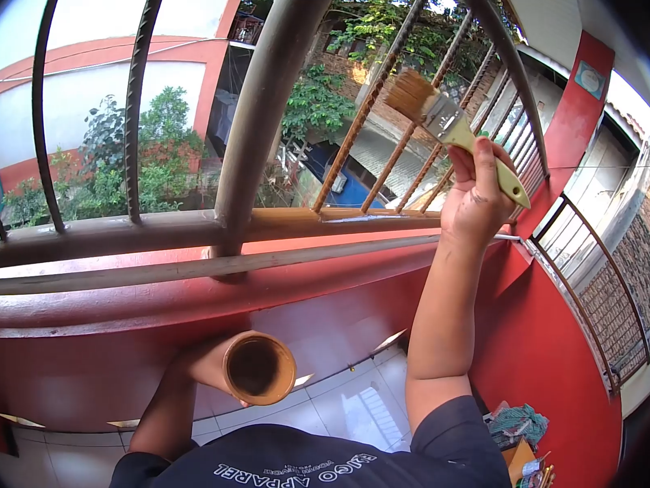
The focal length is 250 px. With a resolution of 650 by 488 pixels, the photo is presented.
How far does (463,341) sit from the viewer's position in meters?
0.28

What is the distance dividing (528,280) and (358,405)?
1515mm

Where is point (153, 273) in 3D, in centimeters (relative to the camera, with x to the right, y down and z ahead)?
(-19.4, 3.3, 23.5)

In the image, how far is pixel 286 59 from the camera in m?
0.16

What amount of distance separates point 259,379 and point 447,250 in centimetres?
29.1

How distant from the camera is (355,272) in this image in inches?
16.72

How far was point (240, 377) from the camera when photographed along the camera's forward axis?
0.29 m

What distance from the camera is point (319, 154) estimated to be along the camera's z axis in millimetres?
7194

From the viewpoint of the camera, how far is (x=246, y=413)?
112.5cm

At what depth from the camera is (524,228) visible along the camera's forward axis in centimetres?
138.3

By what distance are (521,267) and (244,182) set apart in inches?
63.78

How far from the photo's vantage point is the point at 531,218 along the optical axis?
134.7cm

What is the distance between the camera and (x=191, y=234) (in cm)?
25.1

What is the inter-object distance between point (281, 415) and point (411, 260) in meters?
1.27

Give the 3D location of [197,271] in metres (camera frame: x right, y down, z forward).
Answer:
(-0.151, 0.033, 0.269)

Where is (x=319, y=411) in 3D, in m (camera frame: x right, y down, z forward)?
(-0.017, 1.030, 1.293)

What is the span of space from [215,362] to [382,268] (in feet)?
1.07
